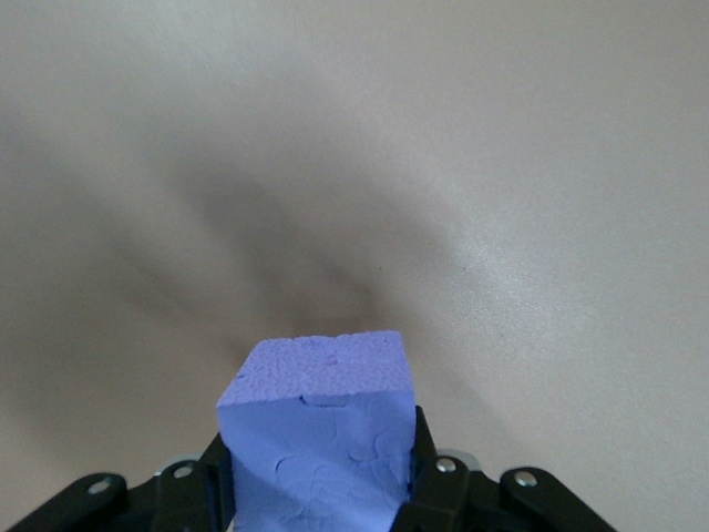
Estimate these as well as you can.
What is the depth value of the purple block? Round it. Spell it out.
Twelve centimetres.

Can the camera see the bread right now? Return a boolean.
False

